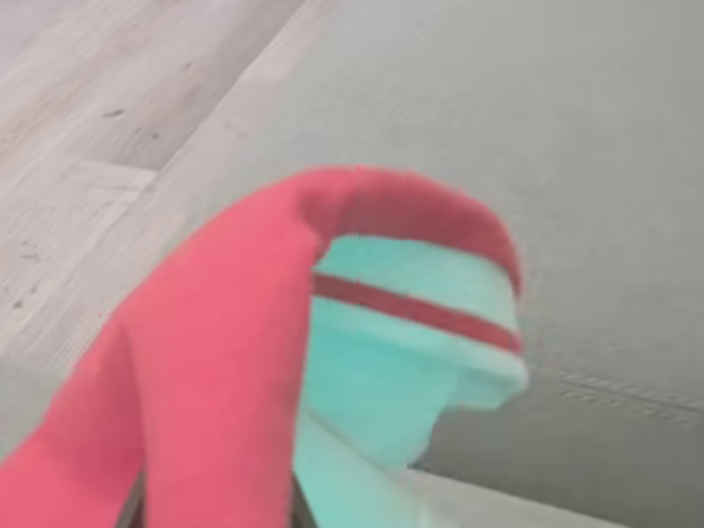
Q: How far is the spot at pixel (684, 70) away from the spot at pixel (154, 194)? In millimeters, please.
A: about 733mm
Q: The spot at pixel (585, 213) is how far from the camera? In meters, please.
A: about 0.449m
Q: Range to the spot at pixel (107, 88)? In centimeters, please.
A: about 136.9cm
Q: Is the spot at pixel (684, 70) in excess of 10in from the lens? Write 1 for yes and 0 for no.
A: 1
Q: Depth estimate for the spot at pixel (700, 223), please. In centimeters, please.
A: about 44.7cm
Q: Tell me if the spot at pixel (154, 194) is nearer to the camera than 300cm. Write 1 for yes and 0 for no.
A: 1
